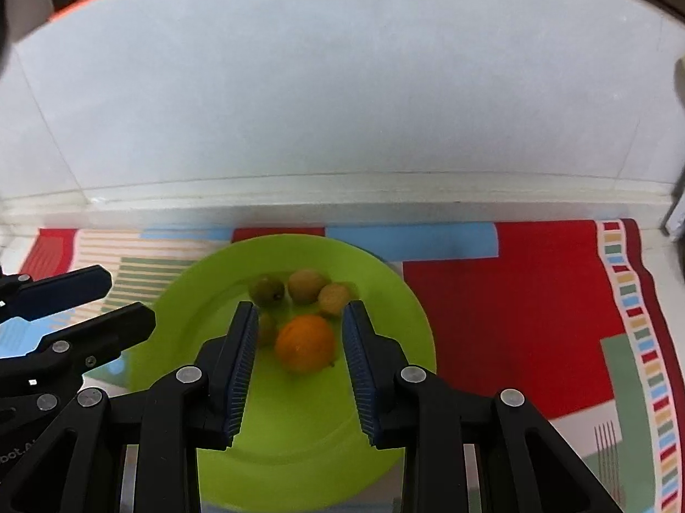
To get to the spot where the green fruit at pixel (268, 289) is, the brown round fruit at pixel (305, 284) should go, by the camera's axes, 1.1 in to the left, 0.2 in down and 0.0 in forward.
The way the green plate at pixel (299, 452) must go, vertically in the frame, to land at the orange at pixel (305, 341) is up.
